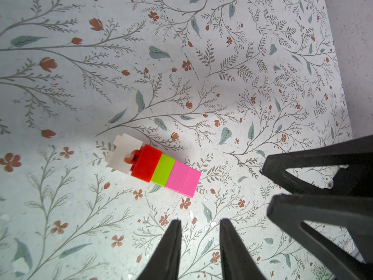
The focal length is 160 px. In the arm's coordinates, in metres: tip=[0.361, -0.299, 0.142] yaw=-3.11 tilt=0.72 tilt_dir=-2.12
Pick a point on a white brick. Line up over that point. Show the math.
White brick: at (123, 155)
Going straight down, the gripper lands at: (162, 189)
Error right in the image ~ -0.048 m
Error up in the image ~ 0.043 m
Image right, in the arm's axes = (cos(yaw), sin(yaw)) = (cos(-3.11), sin(-3.11)) = (-1.000, -0.032)
Image up, in the arm's axes = (-sin(yaw), cos(yaw)) = (0.032, -1.000)
Move = error right * image right + error up * image up = -0.048 * (-1.000, -0.032) + 0.043 * (0.032, -1.000) = (0.049, -0.041) m
New position = tip + move = (0.361, -0.299) + (0.049, -0.041) = (0.410, -0.340) m
Distance to move = sqrt(0.049**2 + (-0.041)**2) = 0.064 m
Lined up before moving (within 0.02 m)? 0.064 >= 0.02, so no
